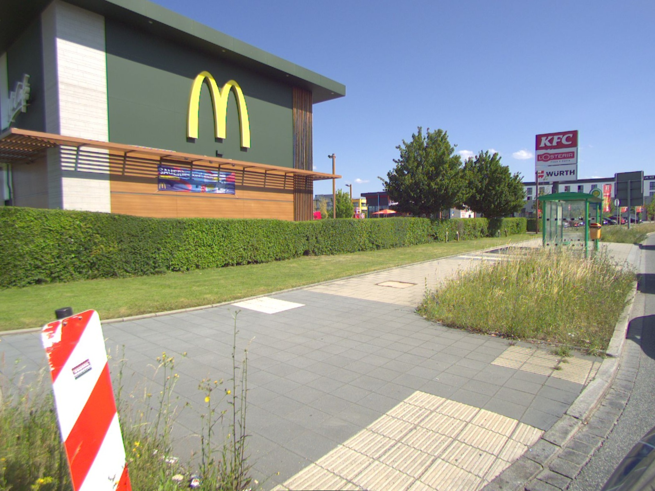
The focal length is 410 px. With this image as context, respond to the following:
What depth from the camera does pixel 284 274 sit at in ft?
35.4

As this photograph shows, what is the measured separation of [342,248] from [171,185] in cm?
771

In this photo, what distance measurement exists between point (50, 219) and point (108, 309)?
3840 millimetres

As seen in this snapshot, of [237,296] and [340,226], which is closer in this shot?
[237,296]

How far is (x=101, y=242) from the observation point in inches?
385

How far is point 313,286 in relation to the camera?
9279mm

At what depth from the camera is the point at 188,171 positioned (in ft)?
58.4

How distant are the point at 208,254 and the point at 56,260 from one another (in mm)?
3775

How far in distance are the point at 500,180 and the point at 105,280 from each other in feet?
91.8

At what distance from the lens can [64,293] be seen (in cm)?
791

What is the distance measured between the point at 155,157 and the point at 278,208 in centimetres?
717

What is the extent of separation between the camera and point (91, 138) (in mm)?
14758

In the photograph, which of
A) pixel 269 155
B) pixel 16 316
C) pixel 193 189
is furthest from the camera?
pixel 269 155

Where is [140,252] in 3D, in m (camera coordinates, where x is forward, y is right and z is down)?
(10.45, -4.81, 0.17)

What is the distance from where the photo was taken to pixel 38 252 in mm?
8890

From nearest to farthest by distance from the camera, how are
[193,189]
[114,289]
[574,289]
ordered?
[574,289] → [114,289] → [193,189]

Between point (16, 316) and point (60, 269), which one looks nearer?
point (16, 316)

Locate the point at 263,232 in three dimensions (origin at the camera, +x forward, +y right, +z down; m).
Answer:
(13.28, -2.08, -0.41)

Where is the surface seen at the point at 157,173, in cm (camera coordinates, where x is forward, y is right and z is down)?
(1672, -701, -287)

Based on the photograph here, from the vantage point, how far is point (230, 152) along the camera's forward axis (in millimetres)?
19552

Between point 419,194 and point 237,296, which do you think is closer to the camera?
point 237,296

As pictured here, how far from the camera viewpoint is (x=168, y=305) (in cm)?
695

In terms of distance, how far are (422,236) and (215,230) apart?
522 inches
